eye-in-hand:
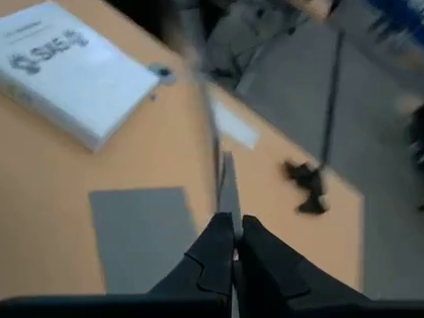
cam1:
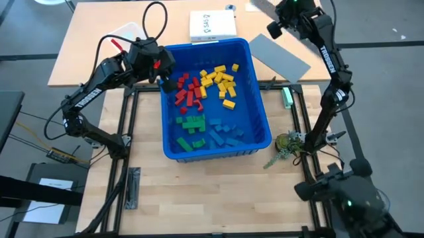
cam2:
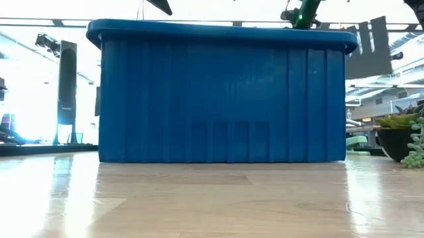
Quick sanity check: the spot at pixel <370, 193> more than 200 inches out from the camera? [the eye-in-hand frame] no
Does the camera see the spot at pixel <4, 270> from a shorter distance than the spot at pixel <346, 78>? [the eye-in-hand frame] yes
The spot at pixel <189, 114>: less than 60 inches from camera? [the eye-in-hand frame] yes
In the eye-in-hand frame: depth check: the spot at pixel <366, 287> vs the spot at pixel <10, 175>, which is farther Farther: the spot at pixel <366, 287>
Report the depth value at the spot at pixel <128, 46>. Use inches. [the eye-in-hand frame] Around 31.2 inches.
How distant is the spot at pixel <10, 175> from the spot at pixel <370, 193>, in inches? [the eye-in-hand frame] Approximately 94.3 inches.
